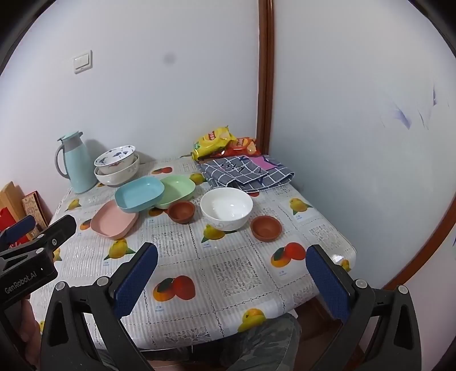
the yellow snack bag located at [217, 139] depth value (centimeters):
65.2
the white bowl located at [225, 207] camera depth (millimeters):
455
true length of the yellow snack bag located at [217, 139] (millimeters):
170
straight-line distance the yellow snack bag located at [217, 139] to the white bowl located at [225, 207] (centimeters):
31.8
